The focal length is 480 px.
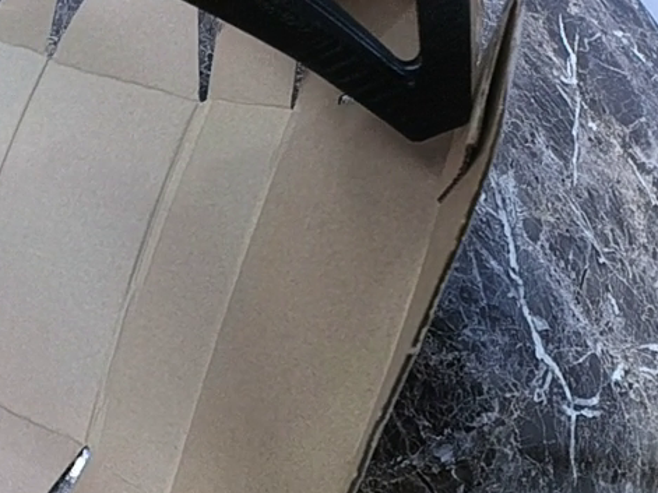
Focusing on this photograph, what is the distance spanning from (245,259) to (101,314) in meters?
0.075

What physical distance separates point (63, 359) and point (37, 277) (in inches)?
1.66

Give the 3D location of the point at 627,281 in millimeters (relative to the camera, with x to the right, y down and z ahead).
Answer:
(209, 22, 290)

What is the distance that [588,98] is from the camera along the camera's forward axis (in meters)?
0.329

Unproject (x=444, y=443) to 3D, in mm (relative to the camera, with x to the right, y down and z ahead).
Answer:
(61, 103, 233)

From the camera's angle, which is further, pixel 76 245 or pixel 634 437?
pixel 634 437

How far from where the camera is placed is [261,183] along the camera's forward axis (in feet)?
0.682

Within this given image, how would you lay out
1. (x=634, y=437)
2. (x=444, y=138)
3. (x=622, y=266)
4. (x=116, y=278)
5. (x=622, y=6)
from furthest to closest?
(x=622, y=6), (x=622, y=266), (x=634, y=437), (x=116, y=278), (x=444, y=138)

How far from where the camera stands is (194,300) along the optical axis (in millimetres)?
200

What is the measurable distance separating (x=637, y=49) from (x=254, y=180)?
403 mm

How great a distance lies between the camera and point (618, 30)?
372 millimetres

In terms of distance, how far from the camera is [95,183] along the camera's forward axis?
21.4cm

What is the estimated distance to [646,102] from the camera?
35.0 cm

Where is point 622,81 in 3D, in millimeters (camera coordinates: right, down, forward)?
(255, -148, 349)

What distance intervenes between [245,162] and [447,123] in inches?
5.16

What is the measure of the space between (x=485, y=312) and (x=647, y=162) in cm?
21.4

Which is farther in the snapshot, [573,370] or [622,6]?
[622,6]

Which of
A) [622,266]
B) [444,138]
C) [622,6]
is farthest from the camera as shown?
[622,6]

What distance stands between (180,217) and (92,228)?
0.045 meters

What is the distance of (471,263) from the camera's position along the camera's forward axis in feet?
0.865

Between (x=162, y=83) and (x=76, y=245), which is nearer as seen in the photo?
(x=76, y=245)

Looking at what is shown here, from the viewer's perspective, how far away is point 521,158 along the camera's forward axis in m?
0.293

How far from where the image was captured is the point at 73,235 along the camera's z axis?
209 mm
